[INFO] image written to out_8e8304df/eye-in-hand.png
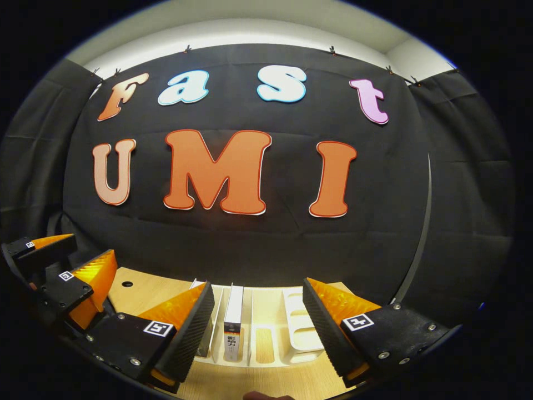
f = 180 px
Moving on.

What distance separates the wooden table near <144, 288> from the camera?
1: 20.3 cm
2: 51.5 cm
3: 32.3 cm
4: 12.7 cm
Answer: 2
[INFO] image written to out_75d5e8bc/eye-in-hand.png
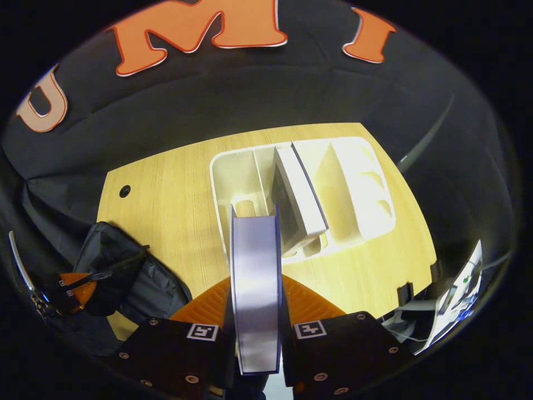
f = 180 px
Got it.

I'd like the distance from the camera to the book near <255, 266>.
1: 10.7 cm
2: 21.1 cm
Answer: 1
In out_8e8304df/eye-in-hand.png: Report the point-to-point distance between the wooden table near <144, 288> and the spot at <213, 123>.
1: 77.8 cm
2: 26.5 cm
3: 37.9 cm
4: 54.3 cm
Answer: 1
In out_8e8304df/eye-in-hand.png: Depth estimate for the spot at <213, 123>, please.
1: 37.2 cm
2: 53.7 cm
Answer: 2
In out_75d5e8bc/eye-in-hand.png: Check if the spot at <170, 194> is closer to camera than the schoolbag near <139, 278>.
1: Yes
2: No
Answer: 2
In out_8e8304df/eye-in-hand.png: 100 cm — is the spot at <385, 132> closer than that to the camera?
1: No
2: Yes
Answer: 2
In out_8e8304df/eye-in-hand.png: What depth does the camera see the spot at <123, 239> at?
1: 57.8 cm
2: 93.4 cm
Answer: 1
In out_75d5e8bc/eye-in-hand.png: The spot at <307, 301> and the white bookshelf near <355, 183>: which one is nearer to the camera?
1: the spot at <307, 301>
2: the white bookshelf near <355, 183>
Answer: 1
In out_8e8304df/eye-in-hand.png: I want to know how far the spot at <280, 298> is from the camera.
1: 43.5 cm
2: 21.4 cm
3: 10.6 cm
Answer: 1
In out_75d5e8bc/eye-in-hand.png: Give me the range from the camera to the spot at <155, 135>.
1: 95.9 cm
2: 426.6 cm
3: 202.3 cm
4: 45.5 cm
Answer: 4
